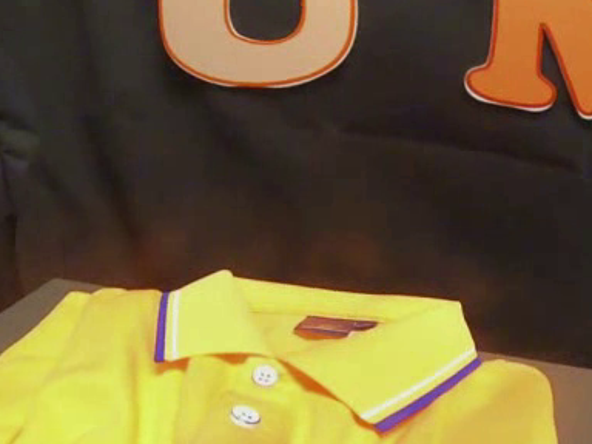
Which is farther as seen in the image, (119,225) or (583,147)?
(119,225)

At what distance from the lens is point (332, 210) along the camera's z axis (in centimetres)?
70.2

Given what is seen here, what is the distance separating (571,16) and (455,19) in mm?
172

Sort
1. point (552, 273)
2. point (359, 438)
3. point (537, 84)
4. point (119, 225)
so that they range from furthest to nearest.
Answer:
point (119, 225)
point (552, 273)
point (537, 84)
point (359, 438)

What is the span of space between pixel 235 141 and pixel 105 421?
22.09 inches

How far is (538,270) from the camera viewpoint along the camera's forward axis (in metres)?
0.656

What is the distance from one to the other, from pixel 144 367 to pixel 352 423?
112 millimetres

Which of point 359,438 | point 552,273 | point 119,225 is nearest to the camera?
point 359,438

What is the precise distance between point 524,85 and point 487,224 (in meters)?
0.229

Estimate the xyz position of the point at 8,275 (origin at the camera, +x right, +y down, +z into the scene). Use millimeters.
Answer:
(-475, 83, 724)

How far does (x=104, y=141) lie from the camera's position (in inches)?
29.15

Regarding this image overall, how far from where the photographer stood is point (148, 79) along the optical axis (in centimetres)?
69.5

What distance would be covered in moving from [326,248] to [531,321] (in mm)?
337

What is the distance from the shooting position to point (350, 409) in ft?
0.693

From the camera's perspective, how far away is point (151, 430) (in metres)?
0.190

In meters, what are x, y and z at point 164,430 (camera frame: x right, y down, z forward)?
(-0.056, 0.103, 0.191)

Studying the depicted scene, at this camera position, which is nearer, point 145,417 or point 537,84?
point 145,417

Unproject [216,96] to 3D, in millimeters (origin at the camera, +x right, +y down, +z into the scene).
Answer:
(-106, -210, 684)

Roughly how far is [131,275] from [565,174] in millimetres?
700

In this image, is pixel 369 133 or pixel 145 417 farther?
pixel 369 133

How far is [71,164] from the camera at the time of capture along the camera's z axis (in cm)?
73.6

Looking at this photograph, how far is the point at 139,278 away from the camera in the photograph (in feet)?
2.633

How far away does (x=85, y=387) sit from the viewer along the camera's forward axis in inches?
8.34
